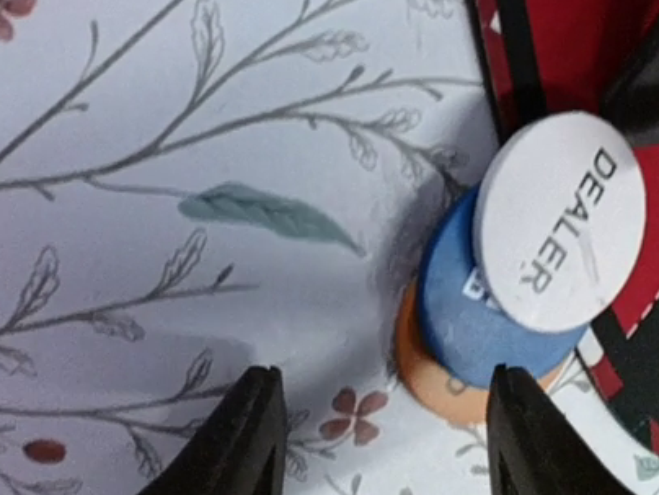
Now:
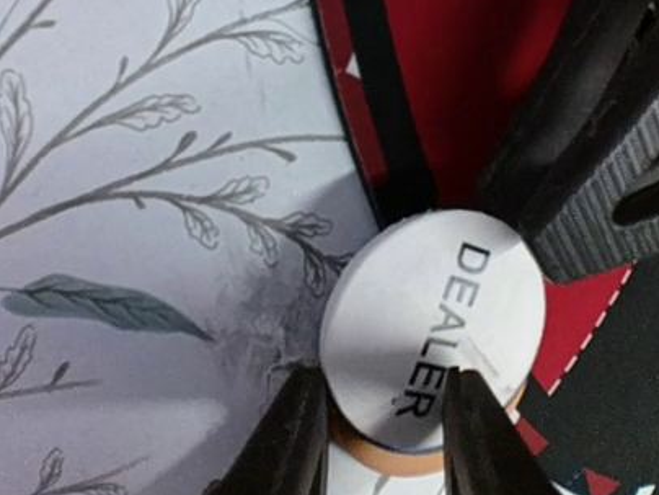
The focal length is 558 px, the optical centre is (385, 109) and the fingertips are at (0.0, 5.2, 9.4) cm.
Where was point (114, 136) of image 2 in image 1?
[295, 63]
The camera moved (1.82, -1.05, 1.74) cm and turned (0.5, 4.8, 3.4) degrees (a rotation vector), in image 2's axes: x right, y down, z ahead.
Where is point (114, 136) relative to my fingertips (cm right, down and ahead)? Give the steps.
Match in image 1: (295, 63)
Lens distortion: too large to triangulate
Estimated depth ≈ 8.2 cm
Right of the camera ≈ -4.3 cm
Down from the camera ≈ 0.4 cm
Offset = (right, down, depth) - fingertips = (-4.3, 0.4, 8.2) - (0.0, 5.2, 9.4) = (-4.3, -4.8, -1.2) cm
If I closed now, would that point be between the fingertips? no
